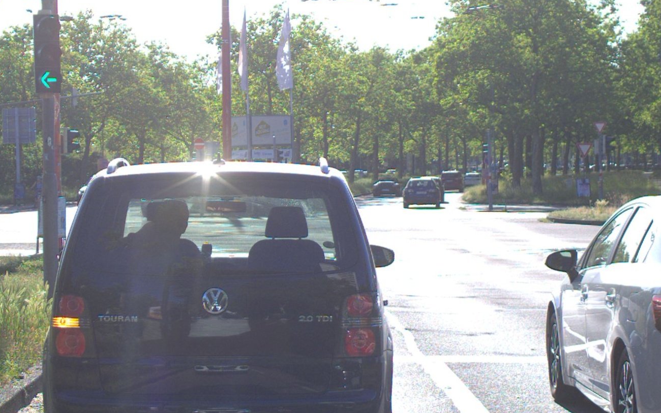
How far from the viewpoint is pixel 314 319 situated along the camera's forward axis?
8090 mm

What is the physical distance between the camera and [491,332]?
59.3ft

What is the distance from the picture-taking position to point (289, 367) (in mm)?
7964

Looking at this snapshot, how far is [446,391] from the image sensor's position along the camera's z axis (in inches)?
503

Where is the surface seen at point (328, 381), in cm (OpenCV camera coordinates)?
(-1, 80, 802)

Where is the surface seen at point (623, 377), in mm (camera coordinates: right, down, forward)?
(1643, 951, 9827)

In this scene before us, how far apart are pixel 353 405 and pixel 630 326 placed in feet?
7.50

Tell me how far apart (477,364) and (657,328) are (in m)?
5.66

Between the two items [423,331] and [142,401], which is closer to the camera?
[142,401]

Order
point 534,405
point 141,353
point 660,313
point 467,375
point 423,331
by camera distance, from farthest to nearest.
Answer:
point 423,331
point 467,375
point 534,405
point 660,313
point 141,353

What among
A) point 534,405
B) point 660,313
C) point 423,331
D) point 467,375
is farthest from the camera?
point 423,331

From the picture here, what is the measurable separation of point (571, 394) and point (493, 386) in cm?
123

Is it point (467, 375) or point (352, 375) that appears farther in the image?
point (467, 375)

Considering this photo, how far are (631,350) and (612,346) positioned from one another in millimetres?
616

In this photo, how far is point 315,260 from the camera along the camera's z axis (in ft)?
26.7

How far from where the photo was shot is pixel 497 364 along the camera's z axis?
1459 cm

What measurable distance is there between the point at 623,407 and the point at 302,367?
9.11 feet

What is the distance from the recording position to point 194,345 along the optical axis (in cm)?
803

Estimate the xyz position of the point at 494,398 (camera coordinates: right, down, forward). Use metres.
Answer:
(1.17, 1.35, 12.45)

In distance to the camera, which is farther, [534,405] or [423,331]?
[423,331]

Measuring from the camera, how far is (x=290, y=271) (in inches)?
317

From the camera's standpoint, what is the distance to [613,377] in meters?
10.3

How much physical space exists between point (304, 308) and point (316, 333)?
0.43ft
